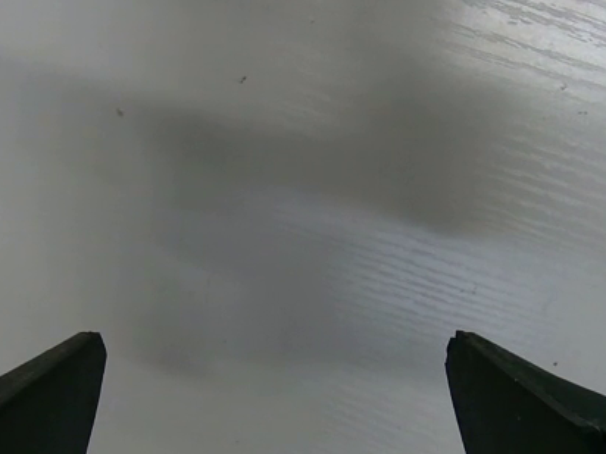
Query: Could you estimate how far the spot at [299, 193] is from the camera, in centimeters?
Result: It's about 18.0 cm away.
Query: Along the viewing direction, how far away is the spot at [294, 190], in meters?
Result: I'd say 0.179 m.
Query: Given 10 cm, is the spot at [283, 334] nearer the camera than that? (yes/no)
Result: no
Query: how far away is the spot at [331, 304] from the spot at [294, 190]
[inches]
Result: They're about 1.6 in apart.
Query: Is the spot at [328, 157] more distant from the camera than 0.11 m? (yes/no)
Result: yes
